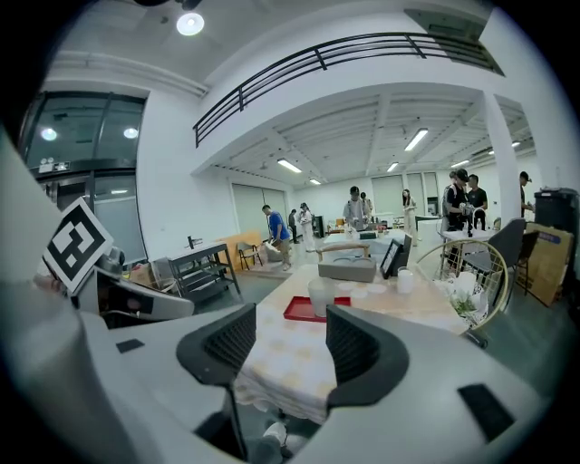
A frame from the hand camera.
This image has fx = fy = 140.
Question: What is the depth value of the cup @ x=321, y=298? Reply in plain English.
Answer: It's roughly 35 centimeters from the lens.

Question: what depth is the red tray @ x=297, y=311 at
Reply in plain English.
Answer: 40 centimeters, roughly.

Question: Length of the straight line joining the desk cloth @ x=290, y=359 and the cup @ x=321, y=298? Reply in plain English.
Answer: I get 17 centimeters.

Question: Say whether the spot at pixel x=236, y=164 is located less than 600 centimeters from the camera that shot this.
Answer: yes

